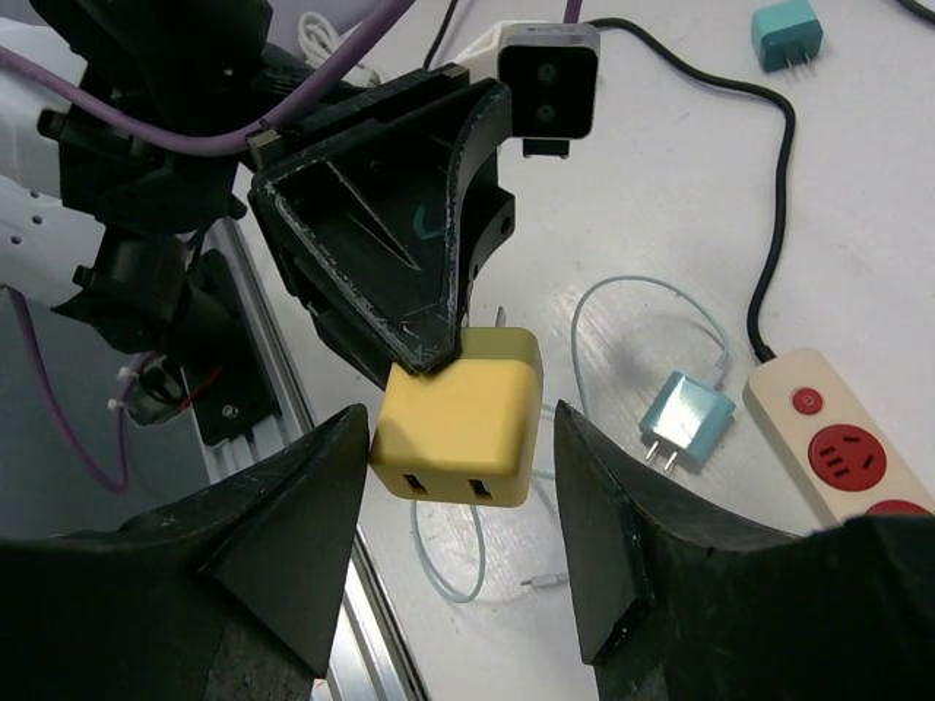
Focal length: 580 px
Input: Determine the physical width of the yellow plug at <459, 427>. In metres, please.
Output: 0.042 metres
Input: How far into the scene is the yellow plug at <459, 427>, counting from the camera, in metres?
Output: 0.146 metres
